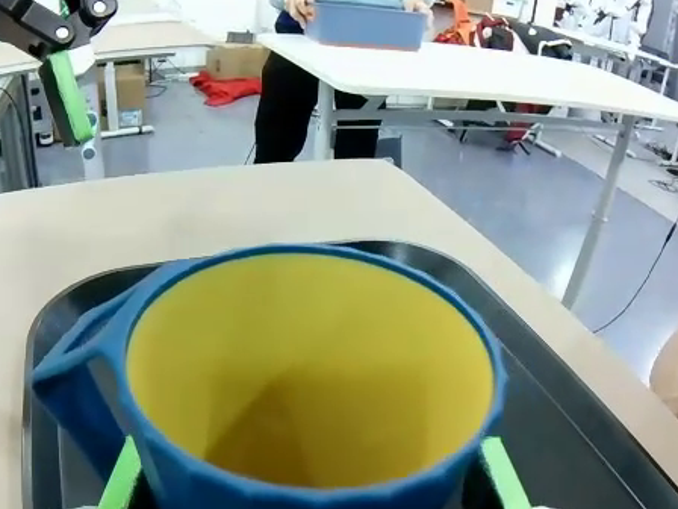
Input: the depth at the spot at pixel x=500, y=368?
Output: The depth is 10.4cm.
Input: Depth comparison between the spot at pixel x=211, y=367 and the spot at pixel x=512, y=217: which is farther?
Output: The spot at pixel x=512, y=217 is deeper.
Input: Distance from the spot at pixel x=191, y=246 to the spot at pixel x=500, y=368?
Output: Around 29.8cm, point to point.
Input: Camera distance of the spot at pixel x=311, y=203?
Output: I'd estimate 44.4cm.
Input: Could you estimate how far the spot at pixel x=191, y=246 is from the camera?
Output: Maybe 36.8cm.
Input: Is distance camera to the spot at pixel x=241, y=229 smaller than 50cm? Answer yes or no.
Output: Yes
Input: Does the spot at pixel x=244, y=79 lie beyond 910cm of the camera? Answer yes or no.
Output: No
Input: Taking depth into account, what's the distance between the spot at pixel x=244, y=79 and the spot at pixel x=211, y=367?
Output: It's about 394.9cm.
